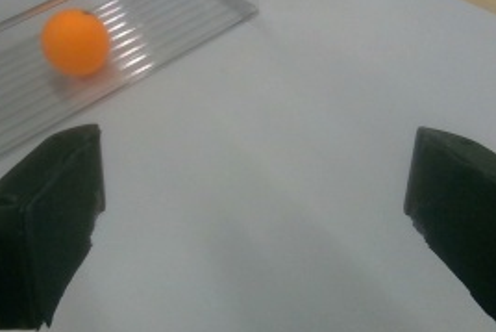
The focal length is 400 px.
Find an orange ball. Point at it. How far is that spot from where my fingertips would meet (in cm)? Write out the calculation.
Where the fingertips would meet: at (249, 142), depth ≈ 11.2 cm
Orange ball: at (74, 38), depth ≈ 23.6 cm
Forward = object depth - fingertip depth = 23.6 - 11.2 = 12.4 cm
Right of the fingertips ≈ -9.3 cm
Down from the fingertips ≈ -5.4 cm
Total distance = √(forward² + right² + down²) = √(12.4² + (-9.3)² + (-5.4)²) = 16.4 cm
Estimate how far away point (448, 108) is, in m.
0.221
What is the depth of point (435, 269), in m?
0.170
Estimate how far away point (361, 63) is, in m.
0.248
